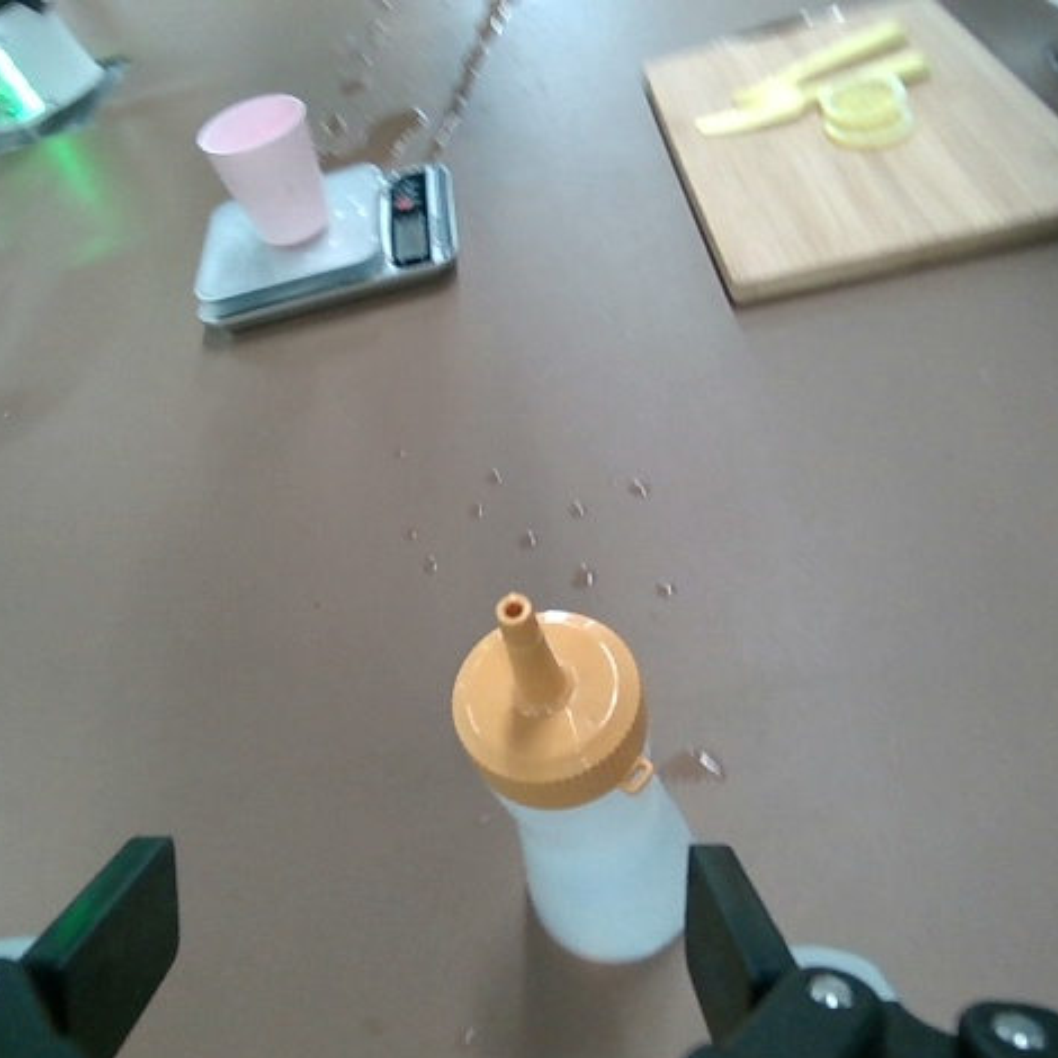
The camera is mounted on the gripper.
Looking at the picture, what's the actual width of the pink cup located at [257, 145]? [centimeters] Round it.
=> 7 cm
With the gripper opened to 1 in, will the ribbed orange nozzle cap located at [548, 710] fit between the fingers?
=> no
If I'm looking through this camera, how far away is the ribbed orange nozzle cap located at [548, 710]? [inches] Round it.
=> 9 in
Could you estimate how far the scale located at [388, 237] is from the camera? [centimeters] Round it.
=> 66 cm
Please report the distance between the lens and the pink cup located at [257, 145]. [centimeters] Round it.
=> 58 cm
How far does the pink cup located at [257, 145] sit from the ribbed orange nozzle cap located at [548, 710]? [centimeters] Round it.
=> 50 cm
